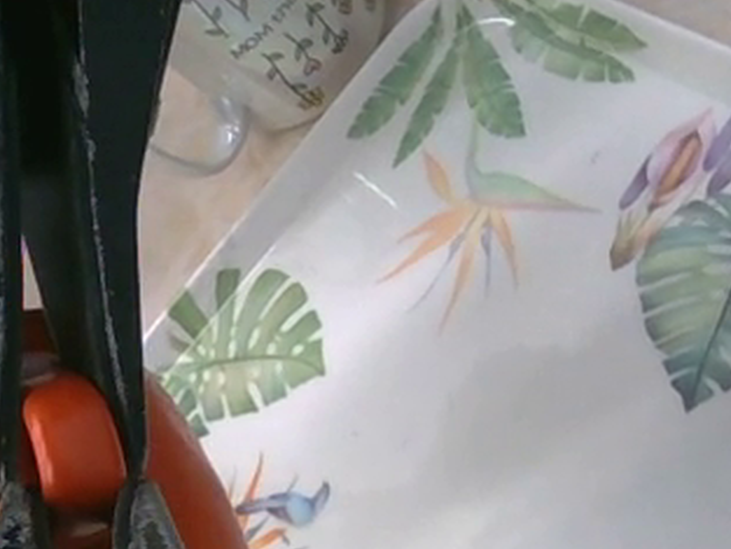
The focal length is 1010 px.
Query: How far from the camera would you say the spot at (360, 262) is (inches)?
Result: 16.4 inches
Query: Seen from the camera, which is farther off, the spot at (636, 19) or the spot at (122, 213)?
Result: the spot at (636, 19)
Query: Which lies at a shorter distance from the camera: the spot at (573, 433) or the spot at (479, 103)?
Result: the spot at (573, 433)
Query: What's the range from the camera to the spot at (507, 92) (inches)?
Result: 16.4 inches
Query: distance from camera to the spot at (596, 241) (inches)?
Result: 14.5 inches
